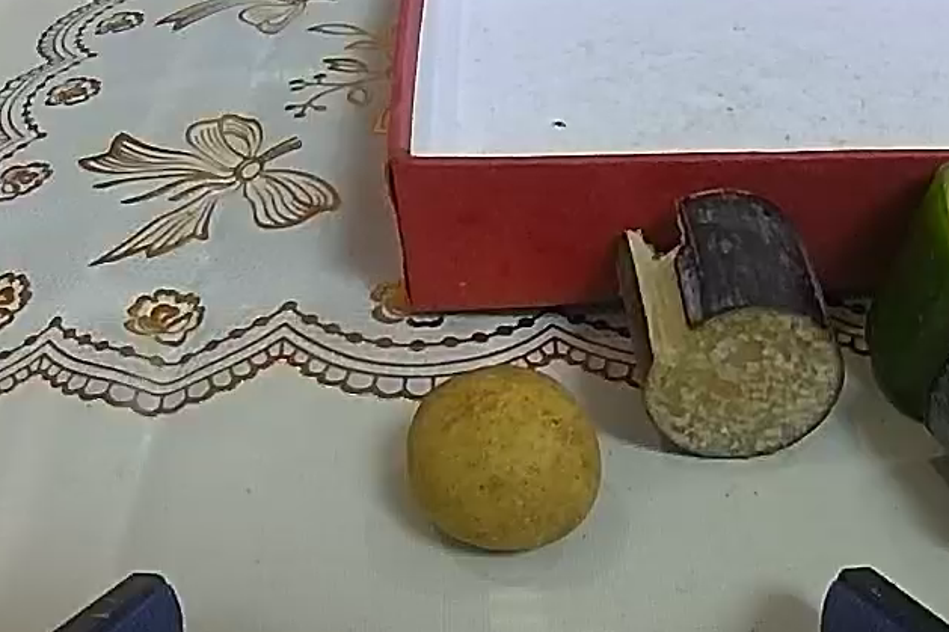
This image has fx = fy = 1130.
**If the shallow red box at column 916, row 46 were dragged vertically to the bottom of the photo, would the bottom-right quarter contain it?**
yes

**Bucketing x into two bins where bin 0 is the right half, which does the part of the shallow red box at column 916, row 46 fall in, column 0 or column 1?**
column 0

